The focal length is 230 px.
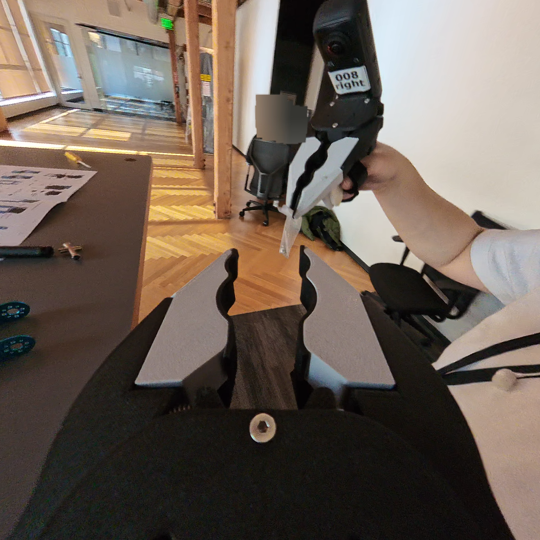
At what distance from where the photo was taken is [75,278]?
12.28 inches

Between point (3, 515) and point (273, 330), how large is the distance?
63.34 inches

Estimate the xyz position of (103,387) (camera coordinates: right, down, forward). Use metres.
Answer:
(-0.046, 0.032, 0.062)

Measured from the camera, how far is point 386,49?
1.954m

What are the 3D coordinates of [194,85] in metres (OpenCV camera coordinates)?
(-1.270, -3.109, 3.809)

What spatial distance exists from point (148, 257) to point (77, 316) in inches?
84.73

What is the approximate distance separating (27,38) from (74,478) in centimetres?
887.1

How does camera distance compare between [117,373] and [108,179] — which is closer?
[117,373]

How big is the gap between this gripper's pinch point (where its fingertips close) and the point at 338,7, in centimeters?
20.5

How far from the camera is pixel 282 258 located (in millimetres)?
2514

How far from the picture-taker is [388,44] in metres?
1.935

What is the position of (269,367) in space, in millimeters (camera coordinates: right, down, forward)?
(-6, 636, 1473)

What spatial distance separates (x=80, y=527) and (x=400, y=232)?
0.432m

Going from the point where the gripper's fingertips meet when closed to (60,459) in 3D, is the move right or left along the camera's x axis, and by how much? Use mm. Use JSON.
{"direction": "left", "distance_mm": 45}

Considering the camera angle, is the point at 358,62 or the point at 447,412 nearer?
the point at 447,412

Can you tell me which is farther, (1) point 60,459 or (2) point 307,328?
(2) point 307,328

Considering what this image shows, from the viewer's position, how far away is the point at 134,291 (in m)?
0.310

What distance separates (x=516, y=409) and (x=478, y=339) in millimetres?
85

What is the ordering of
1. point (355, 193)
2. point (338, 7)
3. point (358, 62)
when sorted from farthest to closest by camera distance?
point (355, 193), point (358, 62), point (338, 7)

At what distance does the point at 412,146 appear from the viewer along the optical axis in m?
1.877

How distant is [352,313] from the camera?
0.085 meters

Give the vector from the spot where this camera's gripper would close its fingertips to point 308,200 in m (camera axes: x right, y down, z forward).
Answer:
(0.039, -0.054, 0.072)

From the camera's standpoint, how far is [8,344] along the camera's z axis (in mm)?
212

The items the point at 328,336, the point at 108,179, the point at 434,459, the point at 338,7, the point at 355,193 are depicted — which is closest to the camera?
the point at 434,459

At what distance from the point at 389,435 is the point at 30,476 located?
9.77 inches

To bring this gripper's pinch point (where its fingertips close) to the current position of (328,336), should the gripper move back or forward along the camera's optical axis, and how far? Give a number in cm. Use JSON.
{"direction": "back", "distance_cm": 7.7}

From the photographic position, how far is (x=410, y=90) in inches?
71.89
